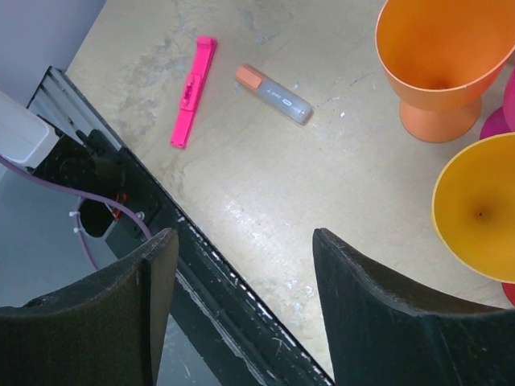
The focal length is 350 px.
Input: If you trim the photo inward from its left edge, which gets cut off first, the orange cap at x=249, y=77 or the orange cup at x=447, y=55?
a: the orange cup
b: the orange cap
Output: b
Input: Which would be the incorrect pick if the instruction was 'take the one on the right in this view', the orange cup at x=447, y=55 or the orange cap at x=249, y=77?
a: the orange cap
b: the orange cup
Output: a
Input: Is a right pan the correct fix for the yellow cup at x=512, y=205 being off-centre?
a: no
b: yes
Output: b
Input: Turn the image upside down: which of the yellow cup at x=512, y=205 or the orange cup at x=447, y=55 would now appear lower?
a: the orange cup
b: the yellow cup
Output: a
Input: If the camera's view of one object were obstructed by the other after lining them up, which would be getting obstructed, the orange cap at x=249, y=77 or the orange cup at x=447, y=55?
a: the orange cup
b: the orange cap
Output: b
